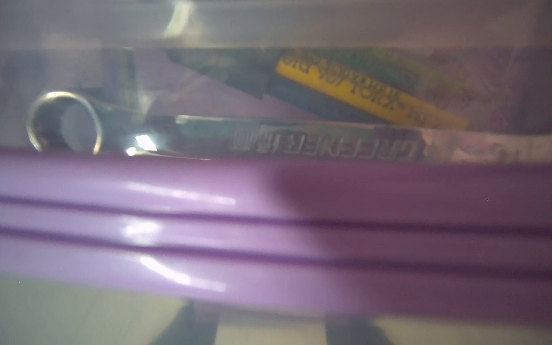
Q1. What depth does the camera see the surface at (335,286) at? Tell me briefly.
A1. In this image, the depth of the surface at (335,286) is roughly 6.4cm.

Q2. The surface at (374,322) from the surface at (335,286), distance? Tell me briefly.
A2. Measured point to point, the surface at (374,322) and the surface at (335,286) are 9.1cm apart.

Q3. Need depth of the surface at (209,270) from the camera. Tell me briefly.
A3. The z-distance from the camera to the surface at (209,270) is 6.8cm.

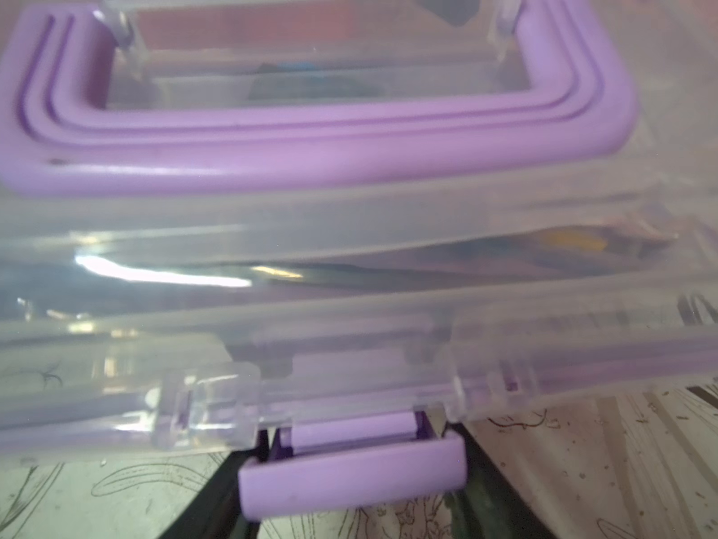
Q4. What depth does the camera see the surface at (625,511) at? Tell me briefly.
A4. In this image, the depth of the surface at (625,511) is roughly 13.0cm.

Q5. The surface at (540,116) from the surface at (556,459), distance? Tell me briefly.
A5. Measured point to point, the surface at (540,116) and the surface at (556,459) are 14.2cm apart.

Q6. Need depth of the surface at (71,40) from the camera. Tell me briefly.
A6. The z-distance from the camera to the surface at (71,40) is 6.3cm.

